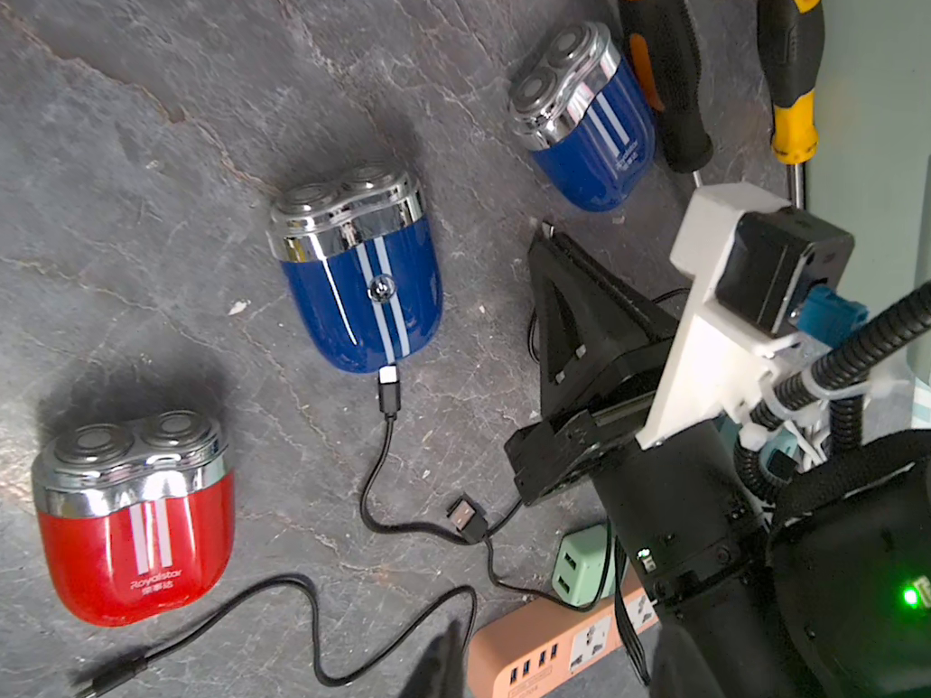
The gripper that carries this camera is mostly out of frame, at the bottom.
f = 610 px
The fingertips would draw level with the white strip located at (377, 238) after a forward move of 142 mm.
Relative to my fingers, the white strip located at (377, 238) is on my left.
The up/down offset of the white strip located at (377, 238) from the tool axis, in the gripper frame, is 20 mm up.
